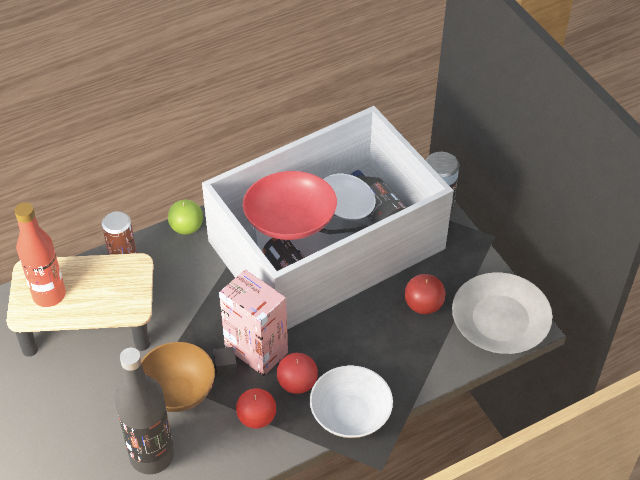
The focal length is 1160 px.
<question>Tell me the width of the can at x=118, y=233 in the real world.</question>
<answer>Approximately 0.05 m</answer>
<question>So how far away from us is the block at x=225, y=362 in this picture?</question>
<answer>Approximately 2.04 m</answer>
<question>Let me check the distance from the bottle at x=143, y=417 to the bowl at x=180, y=374.</question>
<answer>Approximately 0.26 m</answer>
<question>What is the depth value of the bowl at x=180, y=374?</question>
<answer>Approximately 2.06 m</answer>
<question>How far is the can at x=118, y=233 away from the block at x=225, y=362?</question>
<answer>Approximately 0.31 m</answer>
